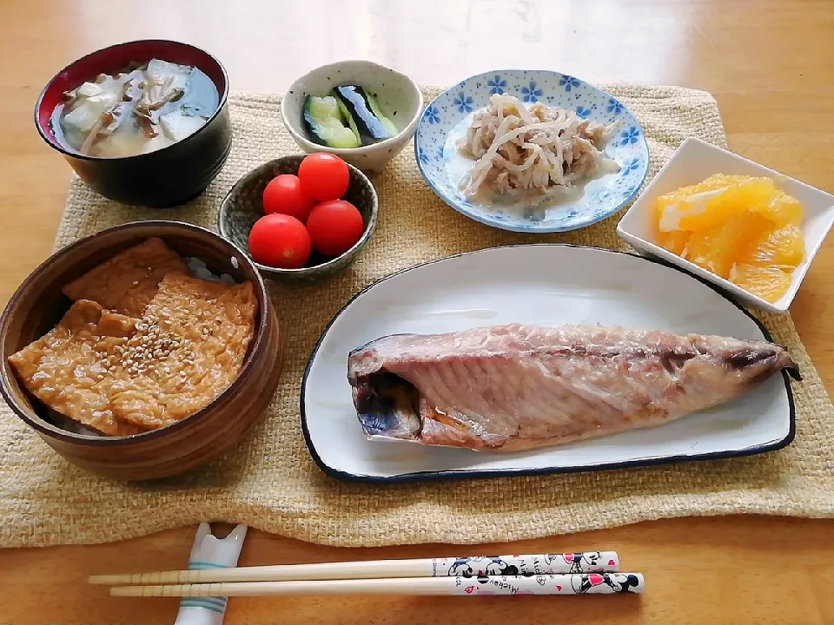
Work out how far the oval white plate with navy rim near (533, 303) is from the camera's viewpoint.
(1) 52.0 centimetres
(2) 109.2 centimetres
1
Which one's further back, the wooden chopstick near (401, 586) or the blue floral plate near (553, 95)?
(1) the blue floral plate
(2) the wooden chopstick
1
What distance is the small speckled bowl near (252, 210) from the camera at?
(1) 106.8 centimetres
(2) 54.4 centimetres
2
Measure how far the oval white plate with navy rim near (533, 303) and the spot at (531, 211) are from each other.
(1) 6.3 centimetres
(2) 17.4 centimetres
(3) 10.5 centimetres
1
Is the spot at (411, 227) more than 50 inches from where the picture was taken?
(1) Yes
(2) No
2
